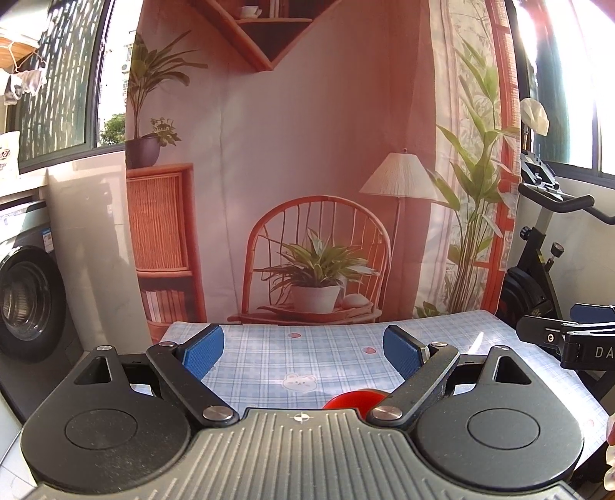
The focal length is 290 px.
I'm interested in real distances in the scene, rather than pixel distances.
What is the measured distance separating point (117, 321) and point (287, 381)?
3.419 feet

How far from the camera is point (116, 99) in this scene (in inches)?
36.07

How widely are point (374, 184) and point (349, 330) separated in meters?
0.368

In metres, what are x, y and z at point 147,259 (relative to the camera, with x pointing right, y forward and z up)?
(-0.412, 0.696, -0.001)

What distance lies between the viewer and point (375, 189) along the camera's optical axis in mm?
699

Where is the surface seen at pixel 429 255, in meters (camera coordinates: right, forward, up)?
(0.377, 0.784, 0.008)

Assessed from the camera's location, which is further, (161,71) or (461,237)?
(461,237)

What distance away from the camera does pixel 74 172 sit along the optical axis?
2.956 ft

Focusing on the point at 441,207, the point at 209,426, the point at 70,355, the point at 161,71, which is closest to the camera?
the point at 209,426

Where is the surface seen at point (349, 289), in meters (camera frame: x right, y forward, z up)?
(0.136, 0.792, -0.084)

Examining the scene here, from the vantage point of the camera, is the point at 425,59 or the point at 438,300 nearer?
the point at 425,59

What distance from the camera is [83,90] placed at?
0.856 meters

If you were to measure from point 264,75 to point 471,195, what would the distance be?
65.6 centimetres

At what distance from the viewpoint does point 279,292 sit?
77.1 cm

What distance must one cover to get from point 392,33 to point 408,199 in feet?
1.521

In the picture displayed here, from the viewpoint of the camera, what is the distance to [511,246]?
88.4cm

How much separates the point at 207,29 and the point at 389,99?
1.613 ft

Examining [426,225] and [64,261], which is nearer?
[426,225]

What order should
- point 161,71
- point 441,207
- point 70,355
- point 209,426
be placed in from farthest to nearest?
point 70,355
point 441,207
point 161,71
point 209,426

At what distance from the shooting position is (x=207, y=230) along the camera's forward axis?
2.266 feet

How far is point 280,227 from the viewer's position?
709mm

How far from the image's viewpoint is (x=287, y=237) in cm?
72.1

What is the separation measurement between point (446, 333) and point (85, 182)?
1.390 metres
